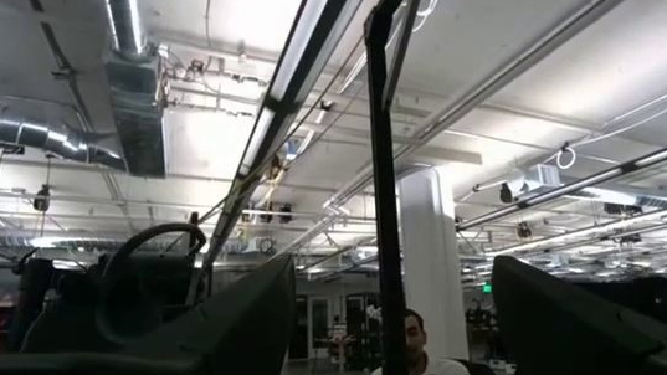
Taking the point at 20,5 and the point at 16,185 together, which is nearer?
the point at 20,5

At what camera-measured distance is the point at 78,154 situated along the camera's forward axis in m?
3.763

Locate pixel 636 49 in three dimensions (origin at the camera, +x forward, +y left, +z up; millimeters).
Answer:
(3039, -2389, 1093)

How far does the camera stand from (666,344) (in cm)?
5.6

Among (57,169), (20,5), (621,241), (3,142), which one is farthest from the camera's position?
(621,241)

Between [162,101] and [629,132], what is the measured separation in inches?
179.01

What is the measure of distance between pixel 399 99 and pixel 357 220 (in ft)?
7.851

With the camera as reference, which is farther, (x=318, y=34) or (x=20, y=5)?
(x=20, y=5)

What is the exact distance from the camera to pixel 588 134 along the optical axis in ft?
13.827

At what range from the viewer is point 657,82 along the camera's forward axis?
3378mm

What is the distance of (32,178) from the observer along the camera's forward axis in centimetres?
466.9

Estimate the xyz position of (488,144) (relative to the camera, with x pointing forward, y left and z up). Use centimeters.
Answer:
(451.9, -177.9, 48.9)

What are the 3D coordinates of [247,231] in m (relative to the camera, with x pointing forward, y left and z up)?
(5.920, 1.233, -0.646)

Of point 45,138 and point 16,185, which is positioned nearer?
point 45,138

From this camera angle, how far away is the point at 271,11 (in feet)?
9.071

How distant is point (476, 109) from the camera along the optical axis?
3.883 meters

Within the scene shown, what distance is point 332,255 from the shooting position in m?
5.878

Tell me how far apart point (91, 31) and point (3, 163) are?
2.505m

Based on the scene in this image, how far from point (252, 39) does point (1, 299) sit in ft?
15.626

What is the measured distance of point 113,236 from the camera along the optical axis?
20.174ft

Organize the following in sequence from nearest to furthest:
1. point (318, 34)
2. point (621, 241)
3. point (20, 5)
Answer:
1. point (318, 34)
2. point (20, 5)
3. point (621, 241)

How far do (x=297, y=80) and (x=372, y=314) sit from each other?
424.6 cm

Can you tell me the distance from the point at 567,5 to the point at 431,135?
1.516m
